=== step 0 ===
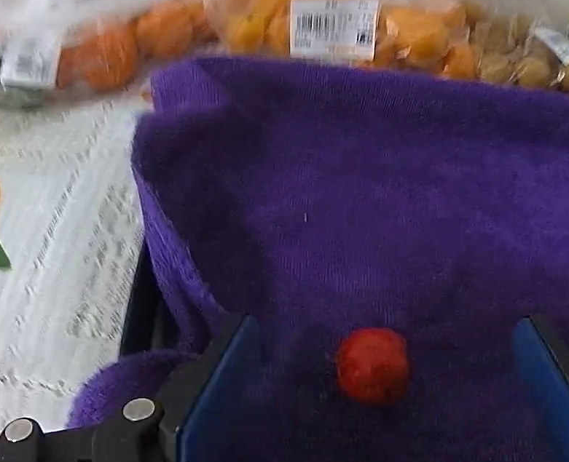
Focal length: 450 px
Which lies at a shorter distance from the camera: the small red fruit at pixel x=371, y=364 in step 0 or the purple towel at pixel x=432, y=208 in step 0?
The small red fruit.

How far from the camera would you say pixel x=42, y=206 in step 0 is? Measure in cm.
19.6 cm.

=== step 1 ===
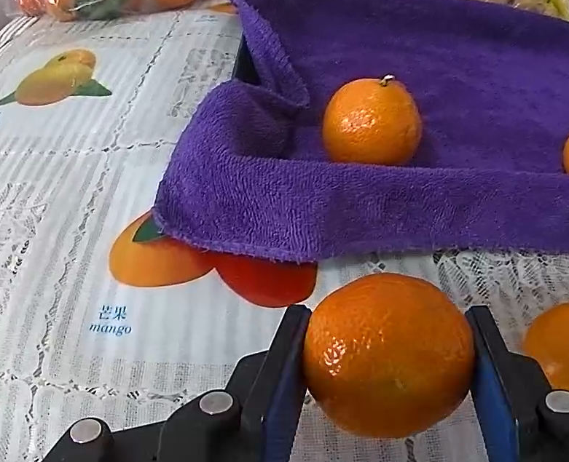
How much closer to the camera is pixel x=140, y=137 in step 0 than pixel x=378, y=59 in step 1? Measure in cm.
12.0 cm.

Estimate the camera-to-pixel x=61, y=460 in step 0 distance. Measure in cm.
7.1 cm.

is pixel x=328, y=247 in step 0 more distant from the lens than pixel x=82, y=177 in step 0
No.

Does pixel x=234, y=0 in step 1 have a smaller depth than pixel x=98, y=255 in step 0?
No.

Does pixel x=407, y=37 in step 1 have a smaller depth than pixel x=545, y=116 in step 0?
No.

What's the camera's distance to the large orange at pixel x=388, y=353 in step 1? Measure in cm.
8.9 cm.

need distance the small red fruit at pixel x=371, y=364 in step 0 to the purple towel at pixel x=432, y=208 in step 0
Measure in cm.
9.3 cm.

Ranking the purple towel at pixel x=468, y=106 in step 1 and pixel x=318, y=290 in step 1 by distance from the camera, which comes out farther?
The purple towel at pixel x=468, y=106 in step 1.

